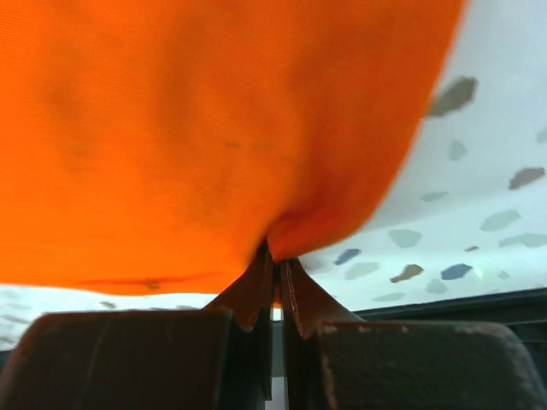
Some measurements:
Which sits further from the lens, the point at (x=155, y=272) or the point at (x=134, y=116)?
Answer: Out of the point at (x=134, y=116) and the point at (x=155, y=272), the one further from the camera is the point at (x=155, y=272).
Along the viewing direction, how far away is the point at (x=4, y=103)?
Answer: Relative to the camera, the point at (x=4, y=103) sits at a depth of 9.3 centimetres.
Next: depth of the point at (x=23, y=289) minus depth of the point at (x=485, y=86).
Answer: The camera's distance to the point at (x=23, y=289) is greater than its distance to the point at (x=485, y=86) by 12.2 centimetres.
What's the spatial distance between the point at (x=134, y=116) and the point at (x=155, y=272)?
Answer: distance from the point at (x=134, y=116) to the point at (x=155, y=272) is roughly 9.3 centimetres
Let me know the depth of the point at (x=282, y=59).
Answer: The point at (x=282, y=59) is at a depth of 7.9 centimetres.
